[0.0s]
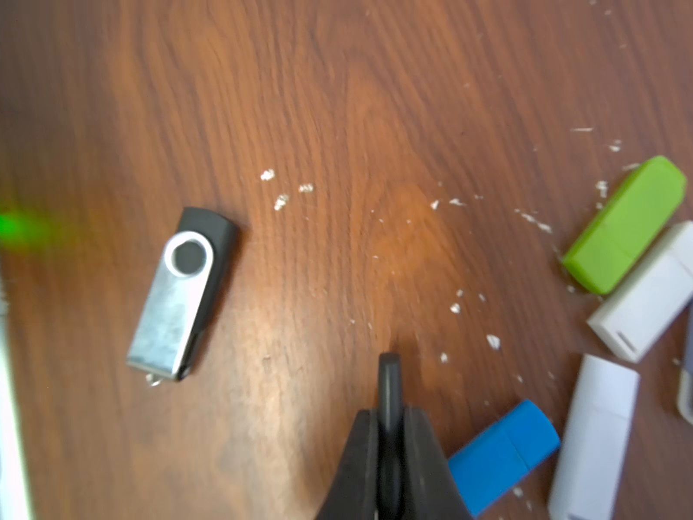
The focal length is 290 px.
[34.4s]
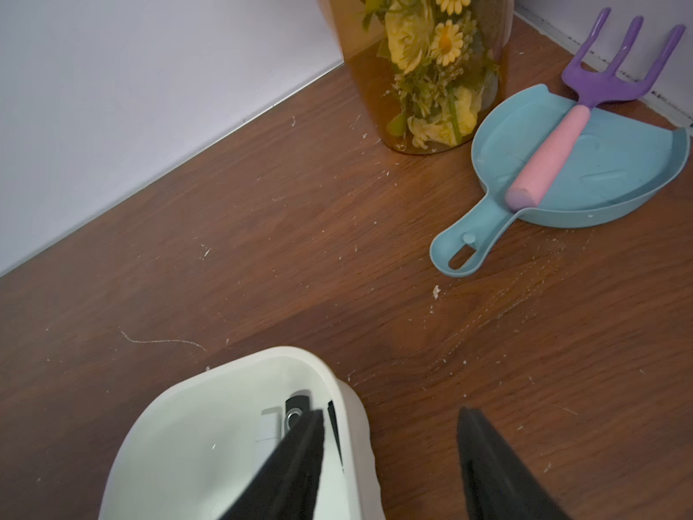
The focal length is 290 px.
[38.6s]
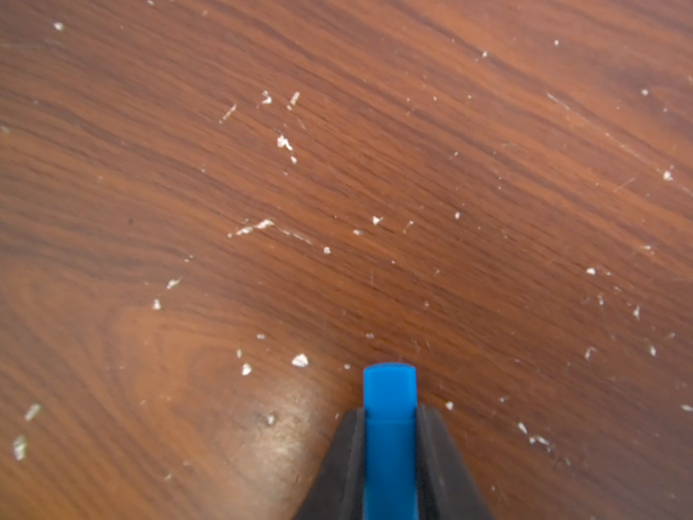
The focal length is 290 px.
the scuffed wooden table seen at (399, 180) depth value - 11.0 centimetres.
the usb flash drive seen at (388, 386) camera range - 8.8 centimetres.
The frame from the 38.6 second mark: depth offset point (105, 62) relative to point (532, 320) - 3.3 centimetres.
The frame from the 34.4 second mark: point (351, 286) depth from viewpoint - 26.7 centimetres.
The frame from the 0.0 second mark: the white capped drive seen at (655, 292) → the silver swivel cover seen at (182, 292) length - 17.2 centimetres.
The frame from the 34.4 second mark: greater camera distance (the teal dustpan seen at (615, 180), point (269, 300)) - Point (269, 300).
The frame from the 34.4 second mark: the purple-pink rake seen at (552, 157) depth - 21.5 centimetres.
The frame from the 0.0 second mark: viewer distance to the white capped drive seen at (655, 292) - 9.7 centimetres.
